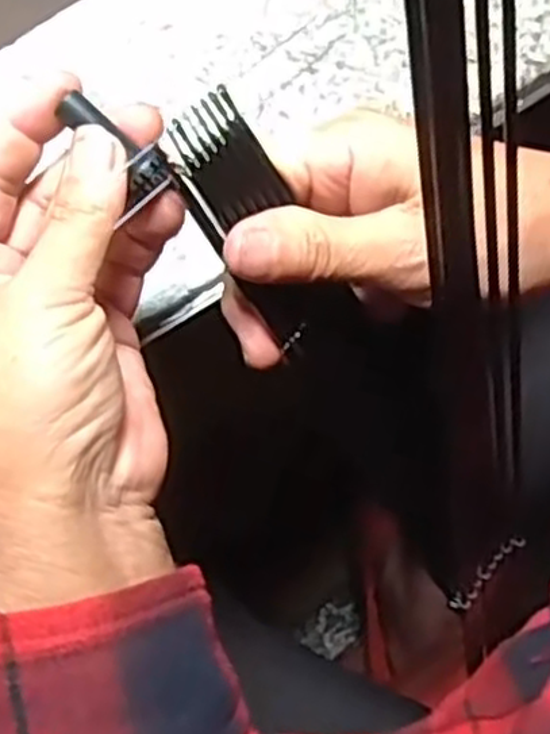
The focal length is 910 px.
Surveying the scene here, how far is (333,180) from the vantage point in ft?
0.89

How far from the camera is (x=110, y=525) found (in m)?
0.23

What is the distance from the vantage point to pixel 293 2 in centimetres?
39.1

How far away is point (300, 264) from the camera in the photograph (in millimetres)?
267

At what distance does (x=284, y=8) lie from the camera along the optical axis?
0.39 m

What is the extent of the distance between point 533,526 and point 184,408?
19.6 centimetres

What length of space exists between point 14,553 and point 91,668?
0.03 m

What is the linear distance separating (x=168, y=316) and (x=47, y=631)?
0.478ft

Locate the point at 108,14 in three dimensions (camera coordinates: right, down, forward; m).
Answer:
(-0.074, -0.159, 0.387)

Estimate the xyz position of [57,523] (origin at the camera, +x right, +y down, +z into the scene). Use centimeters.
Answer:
(-5.3, 3.7, 22.0)

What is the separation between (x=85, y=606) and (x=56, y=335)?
0.213 ft

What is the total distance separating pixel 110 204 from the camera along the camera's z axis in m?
0.24

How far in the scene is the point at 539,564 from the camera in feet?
1.56

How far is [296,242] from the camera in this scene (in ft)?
0.87

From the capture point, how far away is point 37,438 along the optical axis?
0.22 metres

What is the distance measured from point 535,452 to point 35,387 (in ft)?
1.16

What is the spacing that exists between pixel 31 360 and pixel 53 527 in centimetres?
4.0

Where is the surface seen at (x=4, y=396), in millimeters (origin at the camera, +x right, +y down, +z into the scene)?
(-65, 7, 214)
